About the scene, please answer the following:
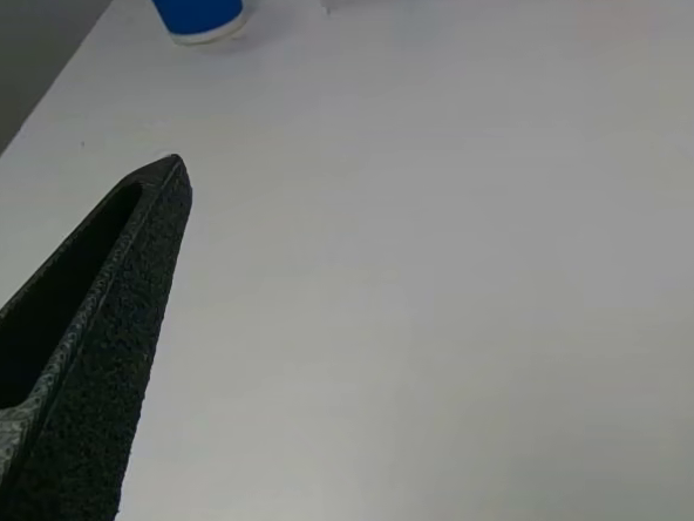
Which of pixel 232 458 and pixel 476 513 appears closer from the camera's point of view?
pixel 476 513

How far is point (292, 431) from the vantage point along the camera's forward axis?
293 mm

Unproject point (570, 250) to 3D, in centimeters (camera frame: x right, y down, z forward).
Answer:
(9.9, -0.4, 32.5)

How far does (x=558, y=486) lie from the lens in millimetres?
250

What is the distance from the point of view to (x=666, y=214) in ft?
1.07

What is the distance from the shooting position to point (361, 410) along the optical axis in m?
0.29

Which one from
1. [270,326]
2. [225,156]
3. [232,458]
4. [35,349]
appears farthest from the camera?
[225,156]

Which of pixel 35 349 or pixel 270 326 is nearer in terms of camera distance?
pixel 35 349

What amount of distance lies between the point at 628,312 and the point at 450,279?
0.252 feet

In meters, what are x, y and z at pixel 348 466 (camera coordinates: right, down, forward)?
(0.002, 0.072, 0.276)

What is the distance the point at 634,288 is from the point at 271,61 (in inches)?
12.57

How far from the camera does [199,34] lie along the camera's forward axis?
0.57m

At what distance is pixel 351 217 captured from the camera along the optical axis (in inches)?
14.86

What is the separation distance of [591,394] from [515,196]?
119 millimetres

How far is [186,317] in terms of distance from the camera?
0.35m

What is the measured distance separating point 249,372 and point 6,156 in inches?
10.98

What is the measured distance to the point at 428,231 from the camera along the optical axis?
35.5cm

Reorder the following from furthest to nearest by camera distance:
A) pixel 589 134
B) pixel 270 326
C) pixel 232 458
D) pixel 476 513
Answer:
pixel 589 134 > pixel 270 326 > pixel 232 458 > pixel 476 513

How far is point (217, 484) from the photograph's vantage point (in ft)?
0.94

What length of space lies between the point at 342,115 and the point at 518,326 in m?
0.20

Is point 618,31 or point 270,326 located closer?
point 270,326

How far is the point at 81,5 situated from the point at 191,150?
472 millimetres

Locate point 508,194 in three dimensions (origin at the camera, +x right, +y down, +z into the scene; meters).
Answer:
(0.079, -0.032, 0.361)
